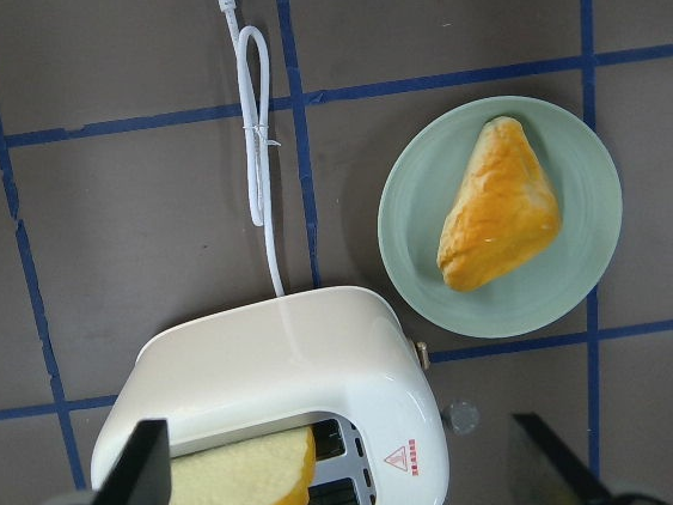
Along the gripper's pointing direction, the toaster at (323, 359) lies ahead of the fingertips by 19 centimetres.
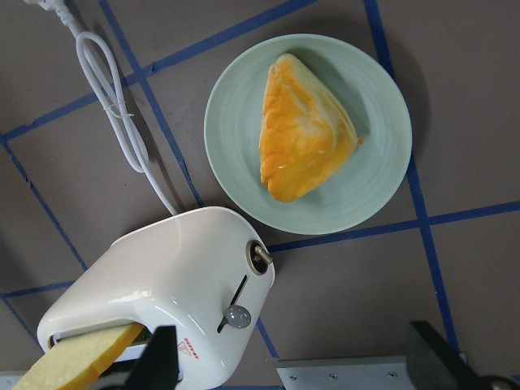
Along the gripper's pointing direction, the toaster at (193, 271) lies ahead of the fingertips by 18 centimetres.
